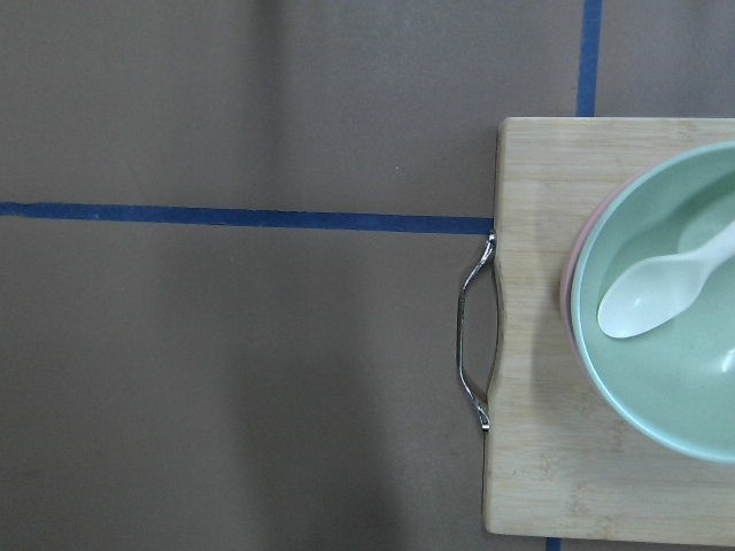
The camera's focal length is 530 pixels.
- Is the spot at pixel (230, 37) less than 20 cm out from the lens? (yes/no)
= No.
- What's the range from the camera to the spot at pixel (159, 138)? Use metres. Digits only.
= 0.320
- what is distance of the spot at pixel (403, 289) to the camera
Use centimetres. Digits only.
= 31.7
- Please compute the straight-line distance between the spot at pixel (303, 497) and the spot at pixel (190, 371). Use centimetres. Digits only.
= 10.6
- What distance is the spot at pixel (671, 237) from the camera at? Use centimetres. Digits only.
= 27.2
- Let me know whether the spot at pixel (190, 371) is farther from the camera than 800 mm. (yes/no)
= No.
